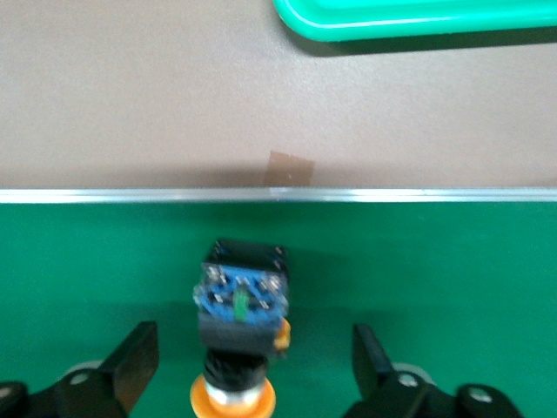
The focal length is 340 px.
So how far away from us is the point at x=94, y=149 in this picture? I'd say 0.221 metres.
The point at x=462, y=266 to the point at x=100, y=267, how far? Just about 0.169 metres.
Is it the case that the point at x=100, y=267 lies farther from the camera than the point at x=177, y=143? nope
Is the camera more than 0.09 metres away from the point at x=61, y=72? yep
Does the point at x=462, y=266 or the point at x=325, y=132 sit farther from the camera? The point at x=325, y=132 is further.
What depth does the camera see the point at x=254, y=313 at? It's about 0.130 metres away.
Straight-line distance, the point at x=254, y=313 to the point at x=94, y=149? Roughly 0.166 metres.
